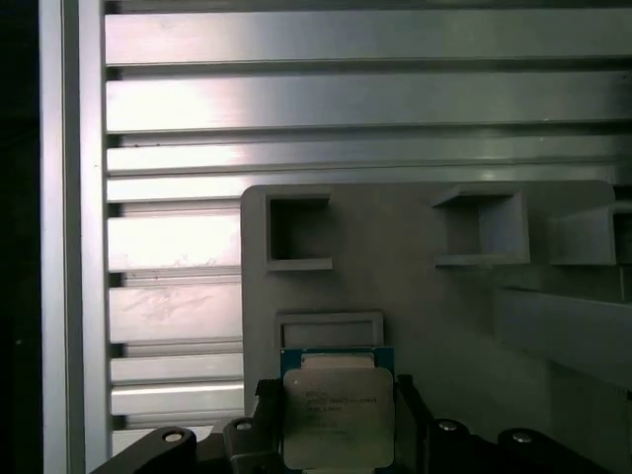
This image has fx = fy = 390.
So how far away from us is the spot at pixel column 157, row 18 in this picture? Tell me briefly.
Roughly 22.8 centimetres from the viewpoint.
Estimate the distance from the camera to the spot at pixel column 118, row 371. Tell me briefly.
Somewhere near 21.8 centimetres.
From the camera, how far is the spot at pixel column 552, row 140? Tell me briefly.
About 23.4 centimetres from the camera.
